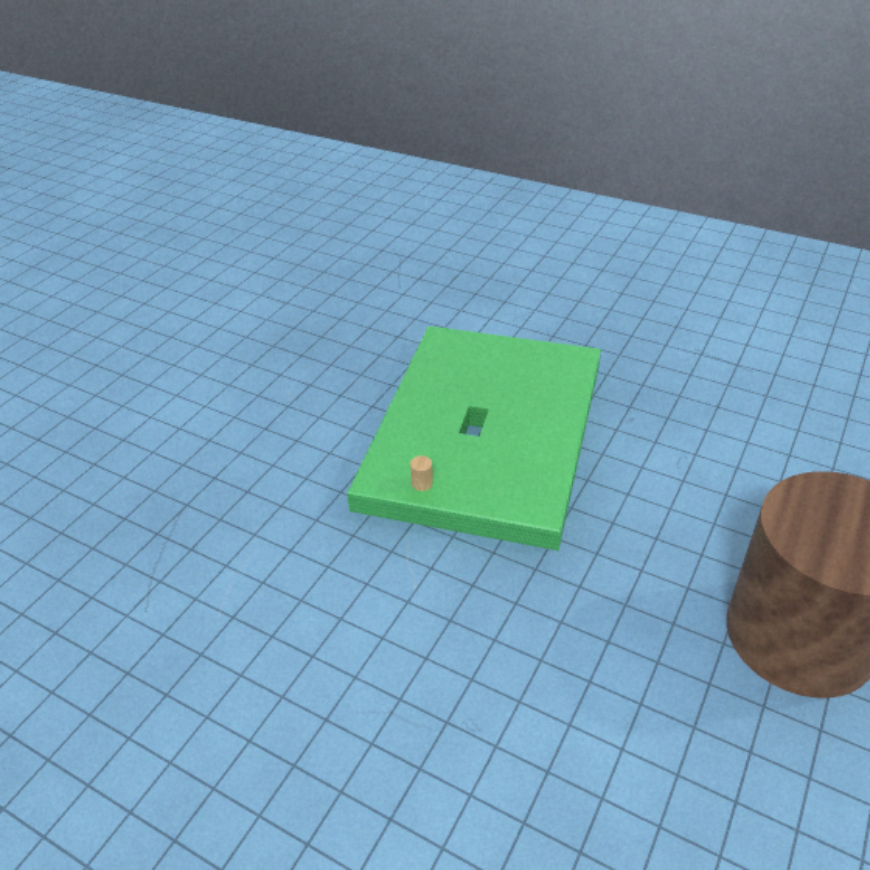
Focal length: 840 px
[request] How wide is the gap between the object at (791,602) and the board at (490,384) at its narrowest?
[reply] about 0.05 meters
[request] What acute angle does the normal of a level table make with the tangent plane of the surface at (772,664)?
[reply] about 0 degrees
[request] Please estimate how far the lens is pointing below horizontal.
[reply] about 42 degrees
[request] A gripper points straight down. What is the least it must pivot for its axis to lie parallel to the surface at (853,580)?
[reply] about 90 degrees
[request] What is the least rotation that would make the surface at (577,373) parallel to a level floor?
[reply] about 0 degrees
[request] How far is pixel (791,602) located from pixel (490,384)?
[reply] about 0.13 meters
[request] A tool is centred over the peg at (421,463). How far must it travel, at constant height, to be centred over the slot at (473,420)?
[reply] about 0.03 meters
